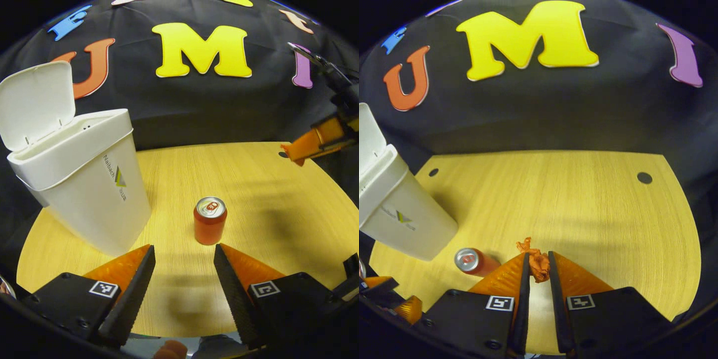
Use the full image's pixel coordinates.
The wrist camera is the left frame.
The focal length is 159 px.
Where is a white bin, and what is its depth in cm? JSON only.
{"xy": [89, 184], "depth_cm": 18.7}
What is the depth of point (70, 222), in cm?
18.1
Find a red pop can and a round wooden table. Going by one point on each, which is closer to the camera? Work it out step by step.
Red pop can: at (209, 219), depth ~ 25.6 cm
Round wooden table: at (269, 199), depth ~ 40.9 cm
Compare the depths: 25.6 < 40.9
Closer: red pop can
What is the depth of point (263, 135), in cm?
63.2
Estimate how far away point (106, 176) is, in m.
0.215
